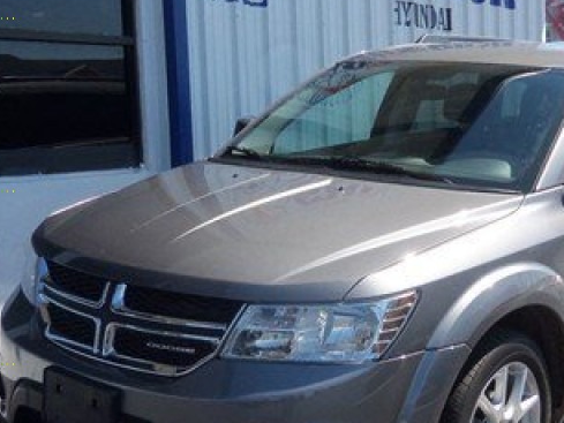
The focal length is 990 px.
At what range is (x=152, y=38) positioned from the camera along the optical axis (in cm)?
668

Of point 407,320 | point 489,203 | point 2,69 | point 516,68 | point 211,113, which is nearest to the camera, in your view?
point 407,320

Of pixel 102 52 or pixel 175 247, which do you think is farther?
pixel 102 52

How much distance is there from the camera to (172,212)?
3594 millimetres

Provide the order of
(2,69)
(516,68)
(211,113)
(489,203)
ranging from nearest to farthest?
1. (489,203)
2. (516,68)
3. (2,69)
4. (211,113)

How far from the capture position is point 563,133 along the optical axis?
12.5 feet

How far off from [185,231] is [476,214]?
1002 mm

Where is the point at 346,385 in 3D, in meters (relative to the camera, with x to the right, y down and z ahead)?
(0.19, 0.51, 2.86)

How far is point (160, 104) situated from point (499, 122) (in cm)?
328

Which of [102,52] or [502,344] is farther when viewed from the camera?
[102,52]

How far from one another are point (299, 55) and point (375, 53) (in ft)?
9.41

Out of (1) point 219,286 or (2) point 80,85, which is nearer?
(1) point 219,286

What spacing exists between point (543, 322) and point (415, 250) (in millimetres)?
749

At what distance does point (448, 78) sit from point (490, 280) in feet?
4.76

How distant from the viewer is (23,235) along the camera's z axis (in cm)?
588

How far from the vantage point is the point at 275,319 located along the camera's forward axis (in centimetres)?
291

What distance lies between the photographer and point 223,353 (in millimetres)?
2910

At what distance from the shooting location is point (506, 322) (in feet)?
11.1

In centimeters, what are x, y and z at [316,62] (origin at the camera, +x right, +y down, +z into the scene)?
(28, -119, 796)

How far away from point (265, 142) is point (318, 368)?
1.88 metres

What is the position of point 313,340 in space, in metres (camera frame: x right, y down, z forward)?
(0.09, 0.38, 2.90)

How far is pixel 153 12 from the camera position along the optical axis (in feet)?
21.9

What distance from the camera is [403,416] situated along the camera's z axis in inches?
116
